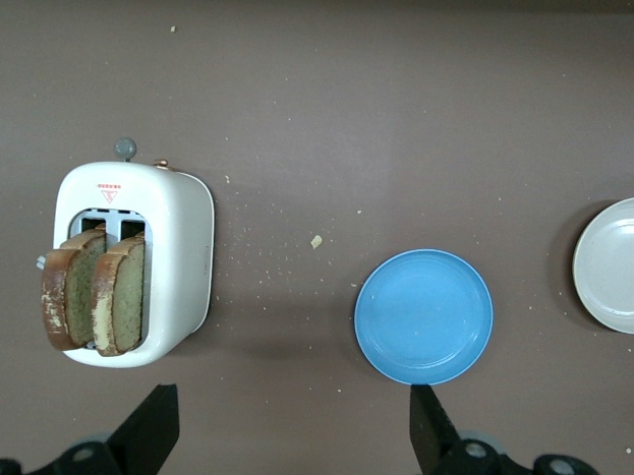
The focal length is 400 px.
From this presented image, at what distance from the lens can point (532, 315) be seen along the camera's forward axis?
57.8 cm

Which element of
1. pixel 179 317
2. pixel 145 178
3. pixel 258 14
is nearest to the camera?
pixel 145 178

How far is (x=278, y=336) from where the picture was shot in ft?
1.90

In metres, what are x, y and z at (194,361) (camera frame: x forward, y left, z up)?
(0.581, 0.181, -0.184)

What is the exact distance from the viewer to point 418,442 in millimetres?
133

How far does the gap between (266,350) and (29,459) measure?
395mm

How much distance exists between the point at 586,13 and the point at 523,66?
0.11 meters

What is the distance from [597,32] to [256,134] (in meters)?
0.51

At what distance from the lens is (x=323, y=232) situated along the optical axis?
57.2 cm

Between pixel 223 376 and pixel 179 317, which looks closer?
pixel 179 317

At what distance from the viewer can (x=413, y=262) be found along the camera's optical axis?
0.56m

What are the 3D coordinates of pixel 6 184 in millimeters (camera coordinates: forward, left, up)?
(567, 447, 76)

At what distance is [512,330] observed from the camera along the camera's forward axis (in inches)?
22.78

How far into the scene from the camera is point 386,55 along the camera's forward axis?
55.9 centimetres

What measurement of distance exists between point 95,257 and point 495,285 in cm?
52.1

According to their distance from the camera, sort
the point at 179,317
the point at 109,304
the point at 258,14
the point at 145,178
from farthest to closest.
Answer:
the point at 258,14
the point at 179,317
the point at 145,178
the point at 109,304

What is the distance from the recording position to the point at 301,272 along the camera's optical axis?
1.885 feet

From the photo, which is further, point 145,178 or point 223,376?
point 223,376

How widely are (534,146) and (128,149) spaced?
1.764 ft

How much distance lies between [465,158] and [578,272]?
0.751 ft

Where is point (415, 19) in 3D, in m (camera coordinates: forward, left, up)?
(0.556, -0.140, 0.308)

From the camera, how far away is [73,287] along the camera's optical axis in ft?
1.17
